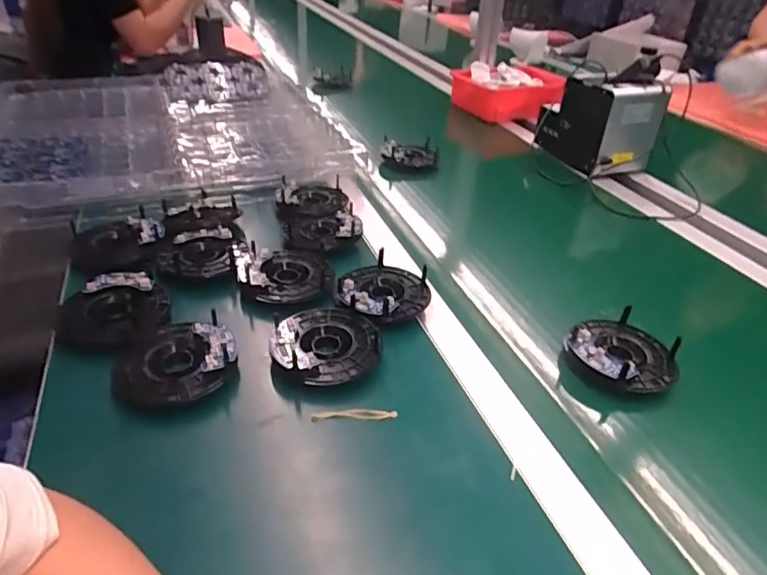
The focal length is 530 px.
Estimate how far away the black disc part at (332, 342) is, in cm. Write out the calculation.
Endpoints: (268, 347), (382, 347)
Physical size ≈ 10.5 cm
Size in pixels = 382 - 268 = 114 px
Distance from the camera = focal length · physical size / size in pixels = 530 · 10.5 / 114 = 48.8 cm
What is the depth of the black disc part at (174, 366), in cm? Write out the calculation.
Endpoints: (113, 396), (234, 335)
Physical size ≈ 11.7 cm
Size in pixels = √((234 - 113)² + (396 - 335)²) = 136 px
Distance from the camera = focal length · physical size / size in pixels = 530 · 11.7 / 136 = 45.6 cm
